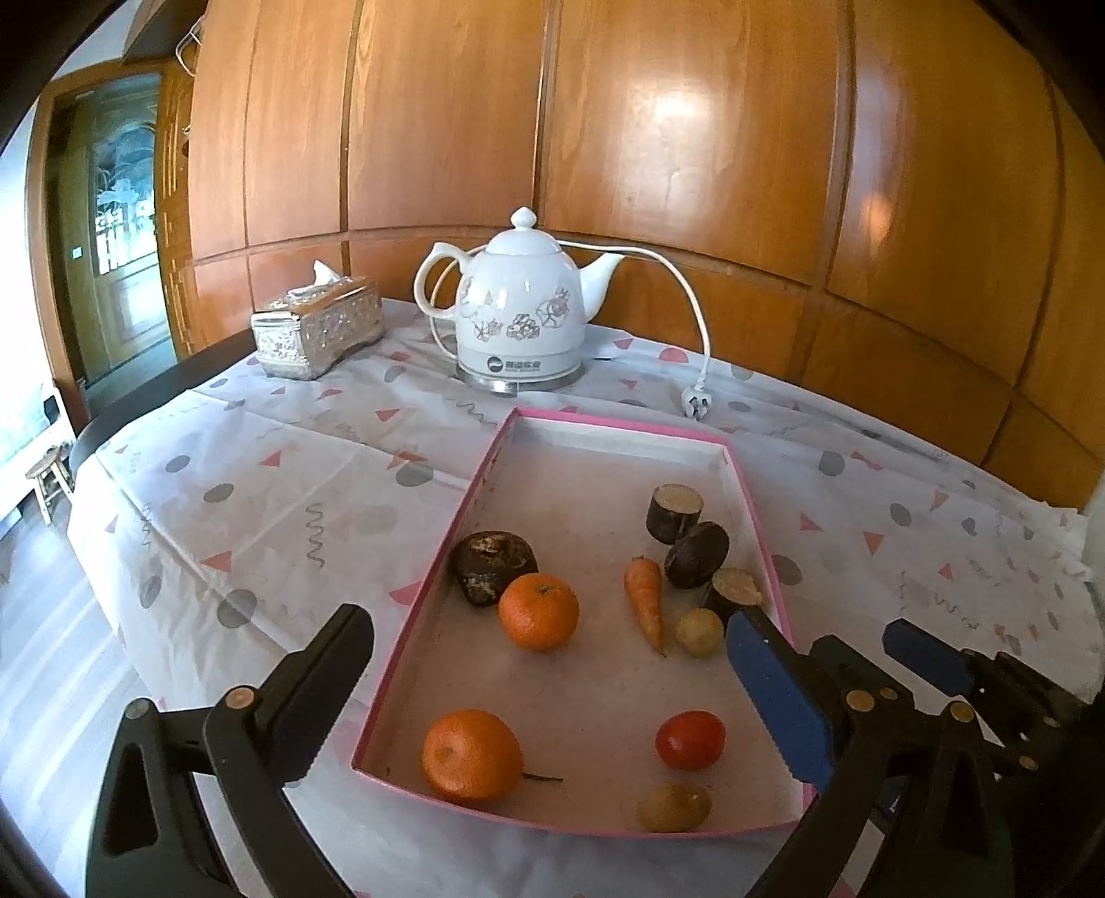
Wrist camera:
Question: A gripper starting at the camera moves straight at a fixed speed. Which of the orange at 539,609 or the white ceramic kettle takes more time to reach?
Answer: the white ceramic kettle

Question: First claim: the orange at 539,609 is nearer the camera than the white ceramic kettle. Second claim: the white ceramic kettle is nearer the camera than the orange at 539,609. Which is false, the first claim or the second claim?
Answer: the second claim

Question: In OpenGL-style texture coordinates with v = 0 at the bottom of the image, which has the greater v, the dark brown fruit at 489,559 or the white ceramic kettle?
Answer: the white ceramic kettle

